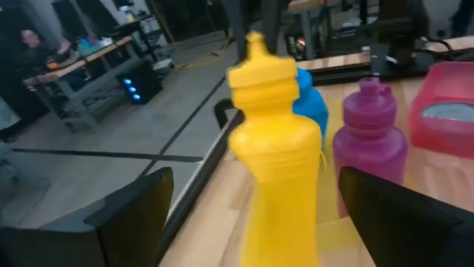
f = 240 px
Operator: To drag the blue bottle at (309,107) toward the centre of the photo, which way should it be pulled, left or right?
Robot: left
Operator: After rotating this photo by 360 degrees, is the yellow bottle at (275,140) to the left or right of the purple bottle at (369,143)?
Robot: left
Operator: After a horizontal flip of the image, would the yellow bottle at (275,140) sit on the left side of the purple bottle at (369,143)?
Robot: no
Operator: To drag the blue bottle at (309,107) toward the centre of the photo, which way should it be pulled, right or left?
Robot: left
